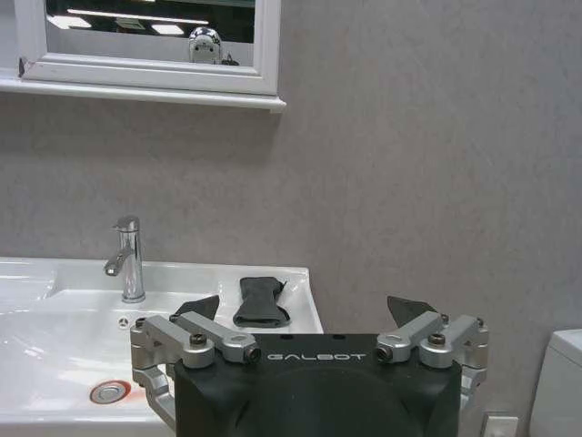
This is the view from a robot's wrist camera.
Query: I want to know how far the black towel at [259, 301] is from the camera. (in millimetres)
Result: It's 722 mm away.
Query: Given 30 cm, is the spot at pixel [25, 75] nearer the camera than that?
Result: no
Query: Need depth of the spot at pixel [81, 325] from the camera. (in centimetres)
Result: I'd say 70.7 cm.
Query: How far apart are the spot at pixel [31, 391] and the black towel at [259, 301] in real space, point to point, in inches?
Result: It's about 17.3 in.
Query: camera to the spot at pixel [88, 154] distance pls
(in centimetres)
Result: I'd say 75.3 cm.
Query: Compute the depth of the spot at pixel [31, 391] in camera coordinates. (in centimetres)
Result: Roughly 63.4 cm from the viewpoint.
